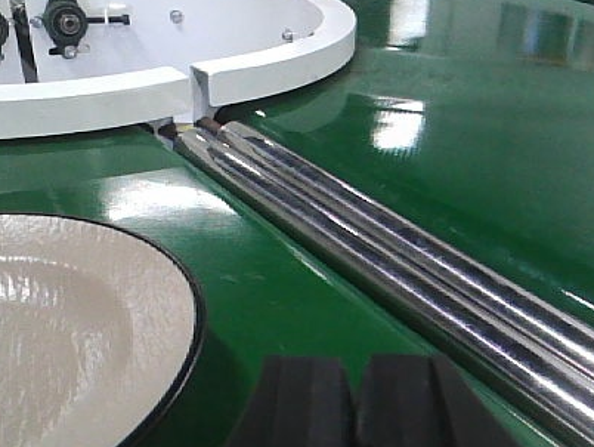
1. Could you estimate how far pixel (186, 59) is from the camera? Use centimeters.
111.0
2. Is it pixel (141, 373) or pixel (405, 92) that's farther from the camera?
pixel (405, 92)
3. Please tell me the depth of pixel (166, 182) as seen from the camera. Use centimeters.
52.6
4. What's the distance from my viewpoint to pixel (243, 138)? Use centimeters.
60.0
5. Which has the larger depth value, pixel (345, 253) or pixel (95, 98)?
pixel (95, 98)
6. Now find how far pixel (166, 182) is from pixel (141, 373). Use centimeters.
24.9
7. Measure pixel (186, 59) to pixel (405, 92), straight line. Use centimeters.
48.7
